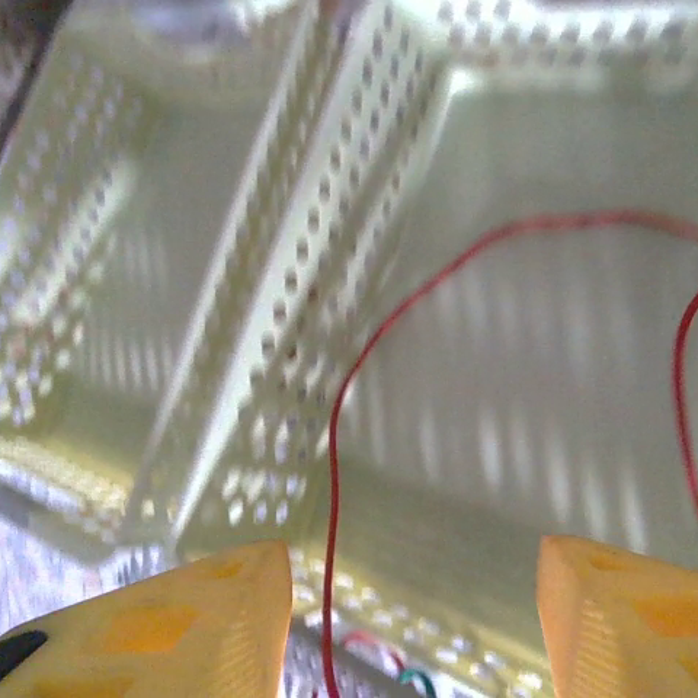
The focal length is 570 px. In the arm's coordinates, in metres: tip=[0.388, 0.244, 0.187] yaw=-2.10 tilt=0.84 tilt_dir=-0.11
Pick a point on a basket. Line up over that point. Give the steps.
Basket: pixel (508, 420)
Spot straight below the gripper: (576, 542)
Gap right in the picture ≈ -0.025 m
Gap up in the picture ≈ 0.054 m
Picture right, in the arm's axes = (cos(yaw), sin(yaw)) = (cos(-2.10), sin(-2.10)) = (-0.505, -0.863)
Picture up, in the arm's axes = (-sin(yaw), cos(yaw)) = (0.863, -0.505)
Move = gap right × picture right + gap up × picture up = -0.025 × (-0.505, -0.863) + 0.054 × (0.863, -0.505) = (0.059, -0.006) m
Target = tip + move = (0.388, 0.244) + (0.059, -0.006) = (0.447, 0.238) m
Length of the move = √(0.059² + (-0.006)²) = 0.059 m
Lined up already (within 0.02 m)? 0.059 ≥ 0.02, so no
